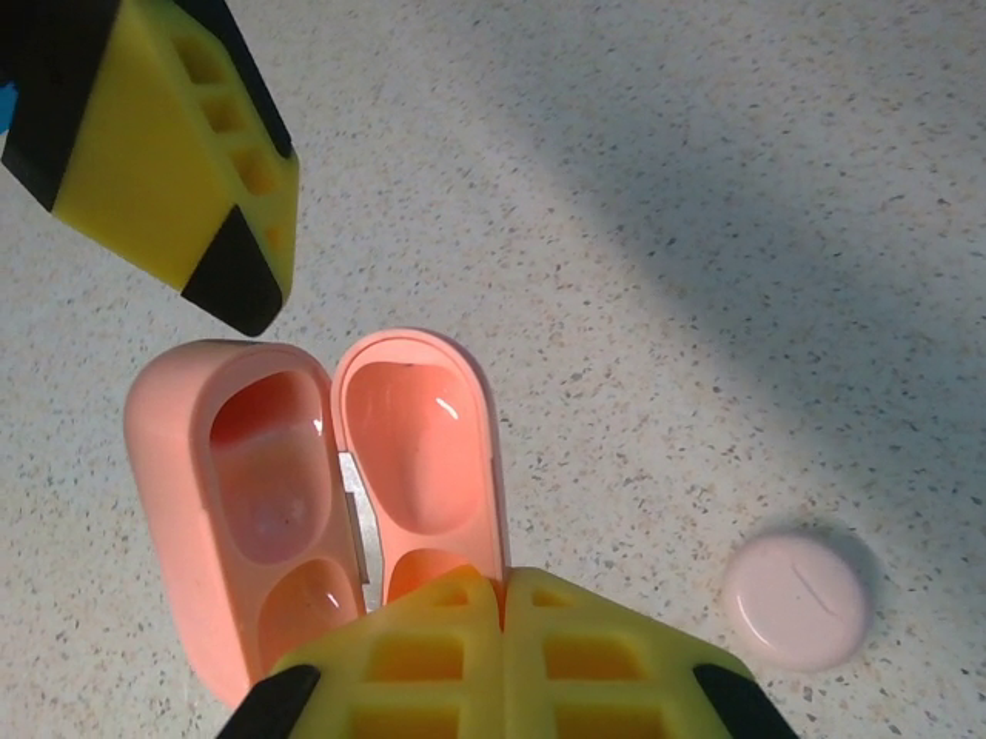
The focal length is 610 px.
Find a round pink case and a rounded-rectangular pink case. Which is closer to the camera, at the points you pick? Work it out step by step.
Round pink case: at (798, 598), depth ≈ 21.4 cm
Rounded-rectangular pink case: at (231, 508), depth ≈ 7.6 cm
Comparison: 7.6 < 21.4
Closer: rounded-rectangular pink case
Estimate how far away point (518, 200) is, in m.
0.330
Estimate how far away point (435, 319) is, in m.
0.316
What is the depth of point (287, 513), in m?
0.082
